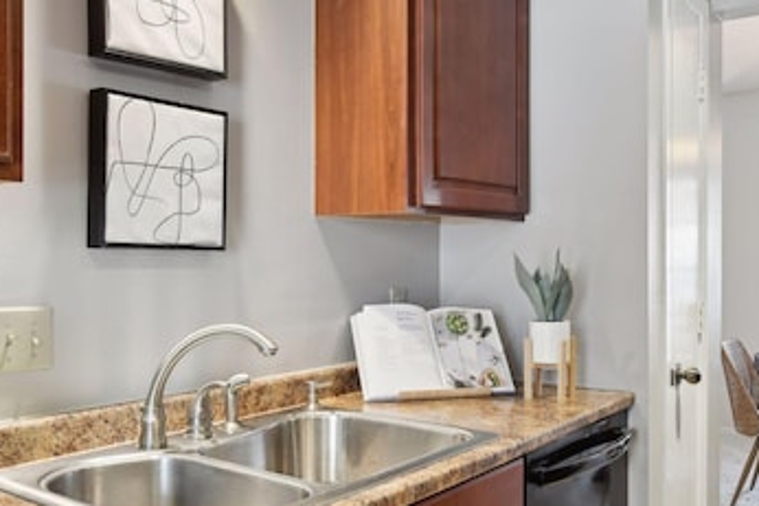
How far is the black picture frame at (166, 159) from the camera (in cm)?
165.3
